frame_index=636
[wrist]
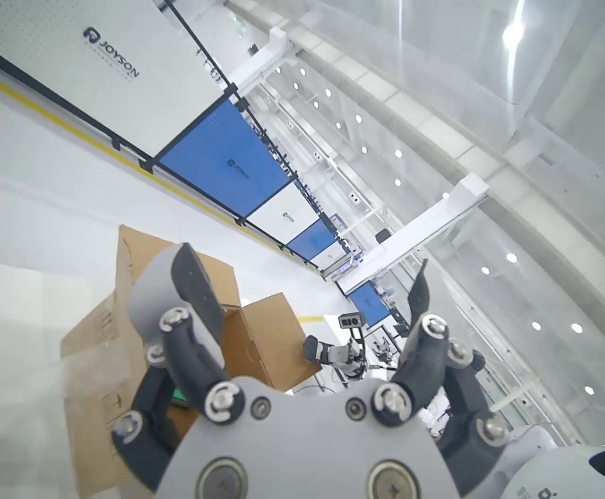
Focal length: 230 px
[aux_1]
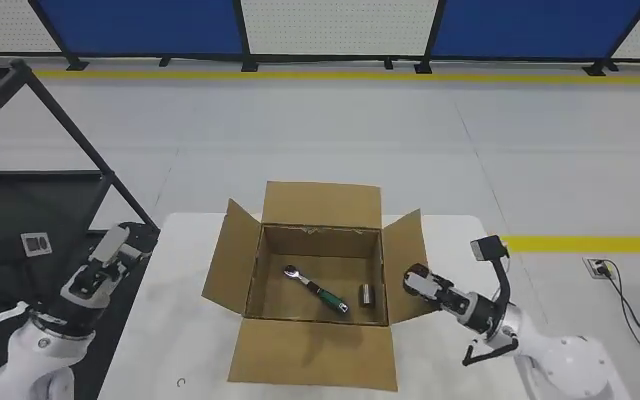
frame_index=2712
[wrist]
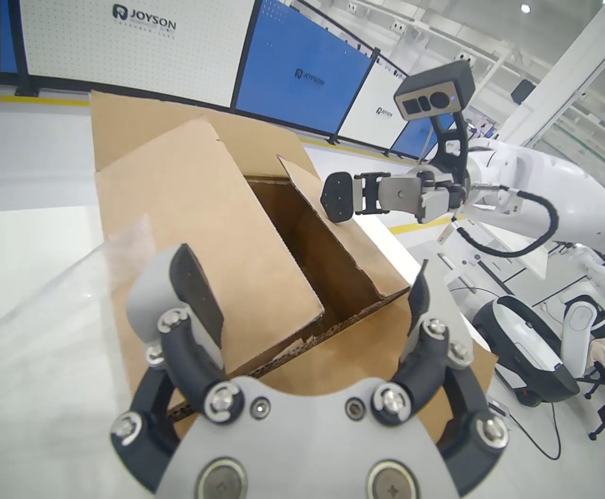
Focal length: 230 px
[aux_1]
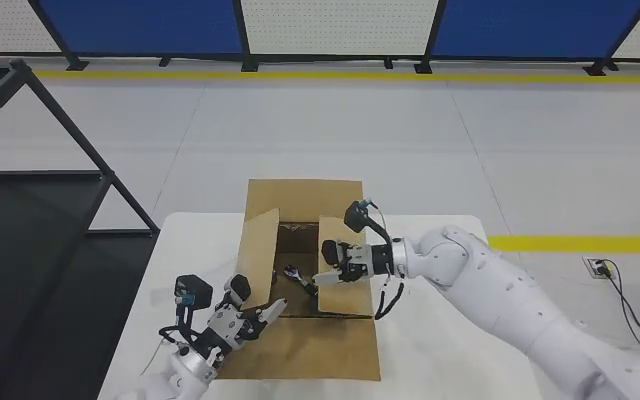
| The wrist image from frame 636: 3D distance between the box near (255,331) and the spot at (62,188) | 1.58 m |
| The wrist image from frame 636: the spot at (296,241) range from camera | 4.73 m |
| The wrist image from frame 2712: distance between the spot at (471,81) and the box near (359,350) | 0.26 m |
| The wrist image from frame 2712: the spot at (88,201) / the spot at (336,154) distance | 2.56 m |
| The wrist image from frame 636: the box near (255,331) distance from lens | 0.54 m |
